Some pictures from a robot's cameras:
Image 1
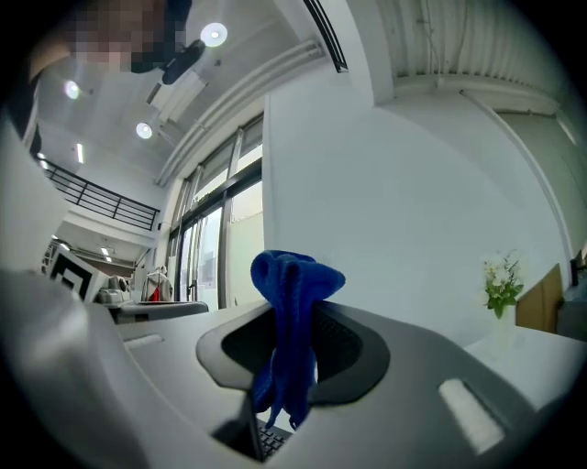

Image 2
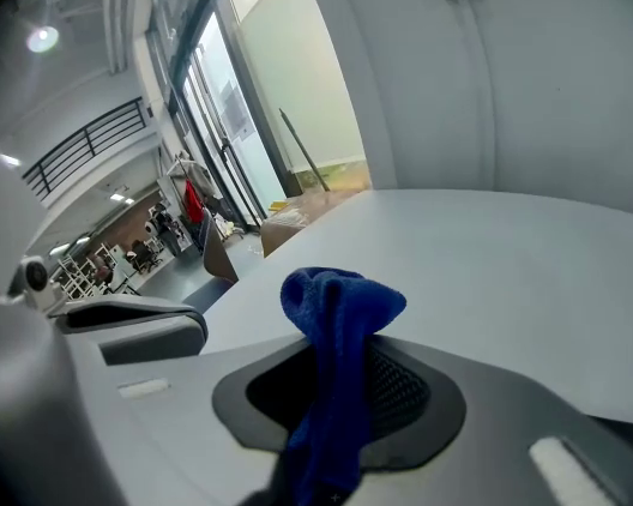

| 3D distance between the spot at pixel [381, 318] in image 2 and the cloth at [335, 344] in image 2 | 3.0 centimetres. |
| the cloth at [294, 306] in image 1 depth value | 8.8 centimetres. |
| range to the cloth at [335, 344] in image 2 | 8.9 centimetres. |
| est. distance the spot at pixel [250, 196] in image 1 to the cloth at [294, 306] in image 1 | 188.8 centimetres. |
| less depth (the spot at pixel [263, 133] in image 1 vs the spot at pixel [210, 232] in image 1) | The spot at pixel [263, 133] in image 1. |
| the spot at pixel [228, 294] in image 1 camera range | 148.7 centimetres. |
